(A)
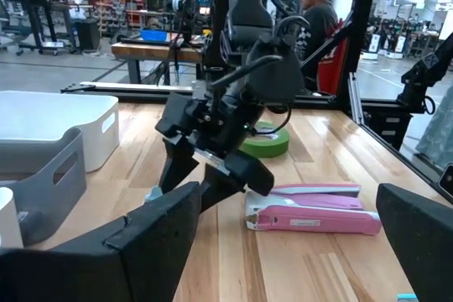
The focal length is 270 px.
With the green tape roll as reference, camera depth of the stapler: closer.
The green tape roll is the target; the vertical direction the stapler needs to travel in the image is up.
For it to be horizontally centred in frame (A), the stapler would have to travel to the left.
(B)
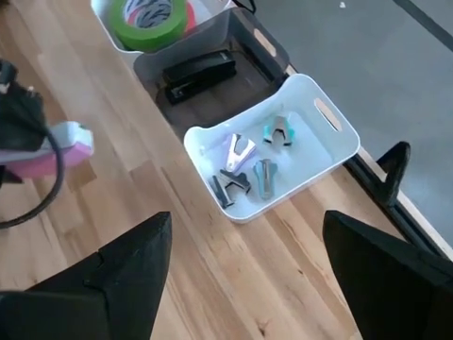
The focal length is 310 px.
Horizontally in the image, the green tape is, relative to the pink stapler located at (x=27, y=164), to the right.
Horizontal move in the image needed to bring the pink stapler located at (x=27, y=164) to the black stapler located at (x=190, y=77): right.
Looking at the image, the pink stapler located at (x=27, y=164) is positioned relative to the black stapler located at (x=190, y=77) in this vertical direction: down.
